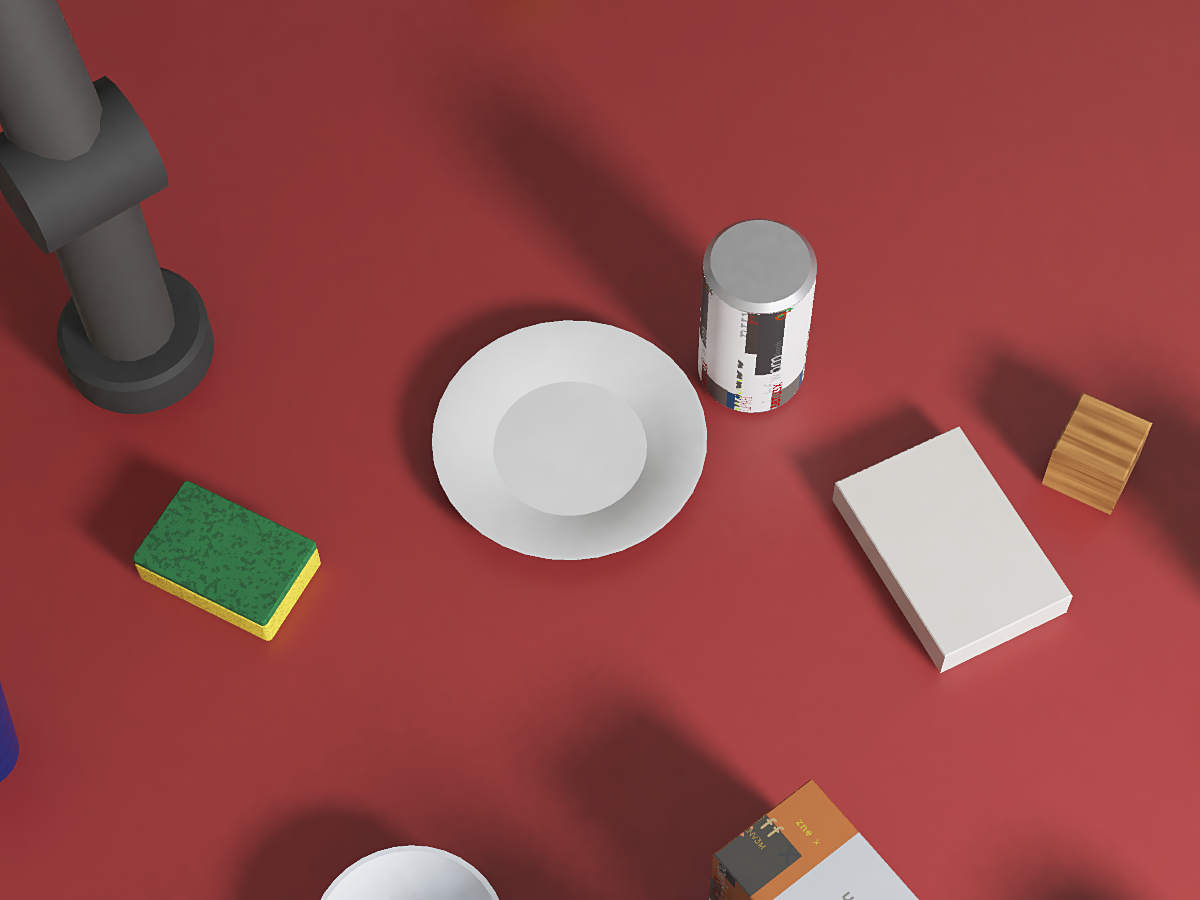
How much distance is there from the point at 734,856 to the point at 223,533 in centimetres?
36.8

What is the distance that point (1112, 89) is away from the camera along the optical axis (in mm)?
1545

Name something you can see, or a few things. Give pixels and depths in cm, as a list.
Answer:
- cube [1096,453]: 135.9 cm
- sponge [227,560]: 135.0 cm

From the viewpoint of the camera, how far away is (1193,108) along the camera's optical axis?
1536 millimetres

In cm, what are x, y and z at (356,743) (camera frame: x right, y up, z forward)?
(-13.9, -16.8, 132.3)

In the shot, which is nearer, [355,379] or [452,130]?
[355,379]

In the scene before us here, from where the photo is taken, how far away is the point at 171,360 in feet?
4.621

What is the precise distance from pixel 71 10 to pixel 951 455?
681 millimetres

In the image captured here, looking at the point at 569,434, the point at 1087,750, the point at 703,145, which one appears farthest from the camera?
the point at 703,145

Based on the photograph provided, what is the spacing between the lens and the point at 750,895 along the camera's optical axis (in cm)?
119.6

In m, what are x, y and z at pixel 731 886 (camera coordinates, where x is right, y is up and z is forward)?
(0.069, -0.229, 1.214)

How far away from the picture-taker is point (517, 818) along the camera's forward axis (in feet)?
4.264

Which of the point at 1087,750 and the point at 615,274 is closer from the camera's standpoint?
the point at 1087,750

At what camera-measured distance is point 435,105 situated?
5.067ft

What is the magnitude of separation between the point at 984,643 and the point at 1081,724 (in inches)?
2.81

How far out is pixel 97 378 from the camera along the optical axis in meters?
1.403

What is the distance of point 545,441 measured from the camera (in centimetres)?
141.3

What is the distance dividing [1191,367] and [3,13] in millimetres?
742
